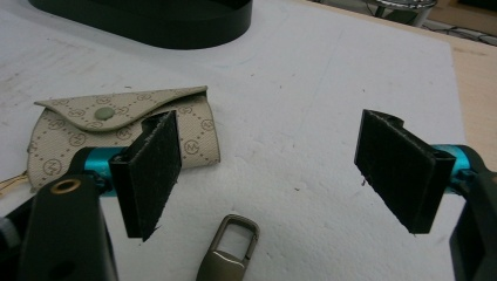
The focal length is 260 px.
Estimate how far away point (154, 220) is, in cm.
8.3
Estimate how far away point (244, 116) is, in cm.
19.7
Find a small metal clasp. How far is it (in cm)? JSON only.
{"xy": [223, 267], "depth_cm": 11.7}
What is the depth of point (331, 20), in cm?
33.0
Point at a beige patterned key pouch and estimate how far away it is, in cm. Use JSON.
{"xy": [95, 121], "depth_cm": 14.0}
